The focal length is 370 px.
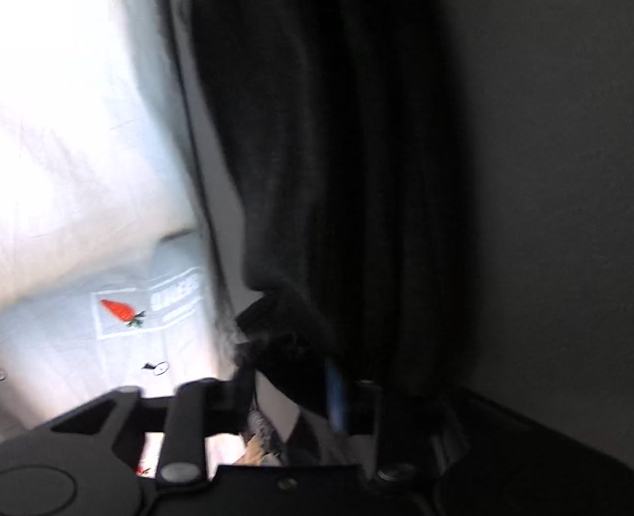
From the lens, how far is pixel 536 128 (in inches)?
2.91

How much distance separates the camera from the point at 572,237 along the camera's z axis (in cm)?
7.5

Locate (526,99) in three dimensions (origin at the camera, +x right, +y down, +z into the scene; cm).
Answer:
(5.1, -3.8, 7.3)

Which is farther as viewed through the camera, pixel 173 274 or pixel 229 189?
pixel 173 274

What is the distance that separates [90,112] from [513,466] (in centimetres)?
43.4

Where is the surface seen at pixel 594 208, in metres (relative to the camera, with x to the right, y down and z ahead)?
(0.064, -0.012, 0.067)

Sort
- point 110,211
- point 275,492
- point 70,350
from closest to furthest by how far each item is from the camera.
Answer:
1. point 275,492
2. point 110,211
3. point 70,350

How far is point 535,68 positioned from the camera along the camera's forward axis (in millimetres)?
67

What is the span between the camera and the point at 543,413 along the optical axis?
0.315ft

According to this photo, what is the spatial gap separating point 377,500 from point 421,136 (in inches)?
3.47

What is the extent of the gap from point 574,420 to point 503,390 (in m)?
0.031

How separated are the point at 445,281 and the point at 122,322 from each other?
486mm

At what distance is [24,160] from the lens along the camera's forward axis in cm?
29.9

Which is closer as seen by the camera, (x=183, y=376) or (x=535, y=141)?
(x=535, y=141)

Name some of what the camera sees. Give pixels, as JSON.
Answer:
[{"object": "black sweater", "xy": [334, 151]}]

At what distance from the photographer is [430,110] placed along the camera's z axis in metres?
0.097

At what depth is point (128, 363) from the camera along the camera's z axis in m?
0.508

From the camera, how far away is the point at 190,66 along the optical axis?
0.306 meters
